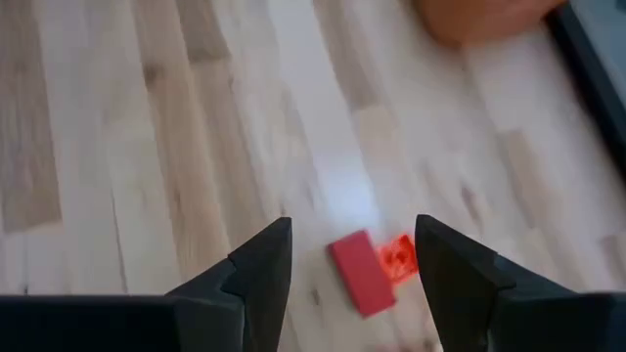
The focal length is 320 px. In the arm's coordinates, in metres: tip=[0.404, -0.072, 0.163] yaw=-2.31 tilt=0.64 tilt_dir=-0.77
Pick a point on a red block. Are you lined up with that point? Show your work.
Red block: at (362, 274)
Spot straight below the gripper: (327, 255)
Offset right in the picture ≈ 0.025 m
Offset up in the picture ≈ -0.015 m
Picture right, in the arm's axes = (cos(yaw), sin(yaw)) = (cos(-2.31), sin(-2.31)) = (-0.674, -0.739)
Picture up, in the arm's axes = (-sin(yaw), cos(yaw)) = (0.739, -0.674)
Move = offset right × picture right + offset up × picture up = 0.025 × (-0.674, -0.739) + (-0.015) × (0.739, -0.674) = (-0.028, -0.008) m
Target = tip + move = (0.404, -0.072) + (-0.028, -0.008) = (0.376, -0.080) m
Distance to move = √((-0.028)² + (-0.008)²) = 0.029 m
Lined up (within 0.02 m)? 0.029 ≥ 0.02, so no
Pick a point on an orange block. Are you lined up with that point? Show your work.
Orange block: at (400, 256)
Spot straight below the gripper: (327, 255)
Offset right in the picture ≈ 0.056 m
Offset up in the picture ≈ -0.002 m
Picture right, in the arm's axes = (cos(yaw), sin(yaw)) = (cos(-2.31), sin(-2.31)) = (-0.674, -0.739)
Picture up, in the arm's axes = (-sin(yaw), cos(yaw)) = (0.739, -0.674)
Move = offset right × picture right + offset up × picture up = 0.056 × (-0.674, -0.739) + (-0.002) × (0.739, -0.674) = (-0.039, -0.040) m
Target = tip + move = (0.404, -0.072) + (-0.039, -0.040) = (0.365, -0.112) m
Distance to move = √((-0.039)² + (-0.040)²) = 0.056 m
Lined up (within 0.02 m)? 0.056 ≥ 0.02, so no
